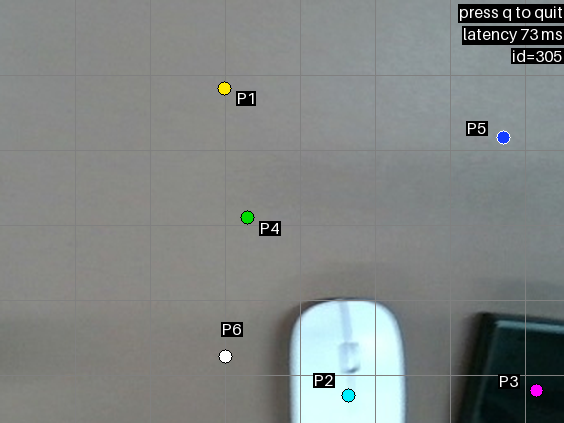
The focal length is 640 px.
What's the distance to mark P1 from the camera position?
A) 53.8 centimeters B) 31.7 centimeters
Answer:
B
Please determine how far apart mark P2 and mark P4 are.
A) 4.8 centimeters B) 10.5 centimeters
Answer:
B
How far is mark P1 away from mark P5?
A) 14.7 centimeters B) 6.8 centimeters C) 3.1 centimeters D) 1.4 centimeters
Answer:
A
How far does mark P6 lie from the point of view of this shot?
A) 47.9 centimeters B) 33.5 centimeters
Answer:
B
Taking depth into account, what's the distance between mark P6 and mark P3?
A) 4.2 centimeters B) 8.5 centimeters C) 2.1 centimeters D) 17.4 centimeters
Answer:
D
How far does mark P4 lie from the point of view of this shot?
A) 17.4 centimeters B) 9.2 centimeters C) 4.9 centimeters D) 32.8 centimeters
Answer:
D
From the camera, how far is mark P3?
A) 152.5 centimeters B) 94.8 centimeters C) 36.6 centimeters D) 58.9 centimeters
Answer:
C
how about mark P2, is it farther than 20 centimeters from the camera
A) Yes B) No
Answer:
A
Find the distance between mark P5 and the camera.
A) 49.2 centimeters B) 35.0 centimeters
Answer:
B
